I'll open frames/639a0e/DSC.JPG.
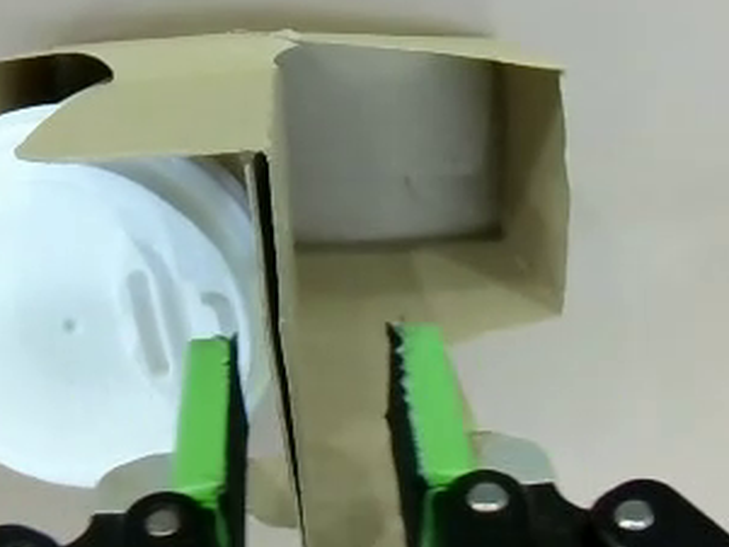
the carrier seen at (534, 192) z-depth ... 321 millimeters.
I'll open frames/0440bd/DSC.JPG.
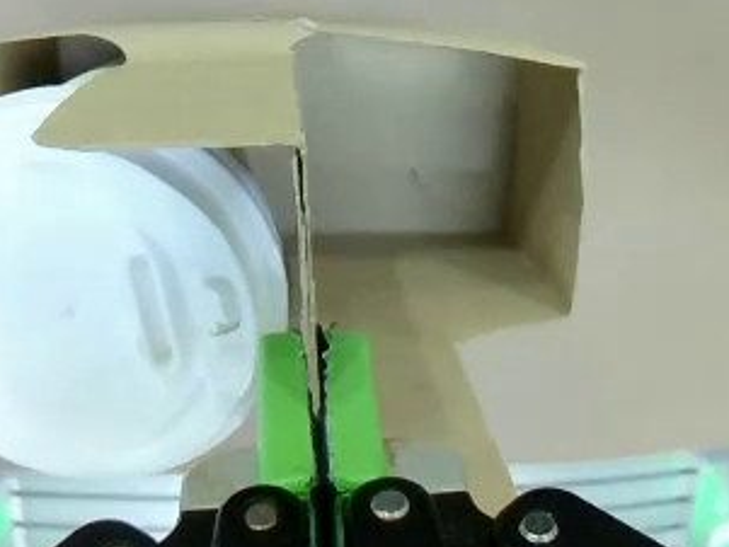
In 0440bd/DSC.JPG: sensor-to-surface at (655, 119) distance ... 491 millimeters.
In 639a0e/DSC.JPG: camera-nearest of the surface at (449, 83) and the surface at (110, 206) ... The surface at (110, 206).
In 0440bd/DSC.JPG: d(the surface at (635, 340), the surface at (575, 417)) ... 61 millimeters.
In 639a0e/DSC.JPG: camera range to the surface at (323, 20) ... 331 millimeters.
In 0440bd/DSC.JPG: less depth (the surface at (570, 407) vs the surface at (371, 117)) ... The surface at (371, 117).
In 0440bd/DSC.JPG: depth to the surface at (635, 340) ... 533 millimeters.
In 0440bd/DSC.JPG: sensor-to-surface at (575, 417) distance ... 542 millimeters.
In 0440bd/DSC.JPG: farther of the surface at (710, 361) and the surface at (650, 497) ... The surface at (650, 497).
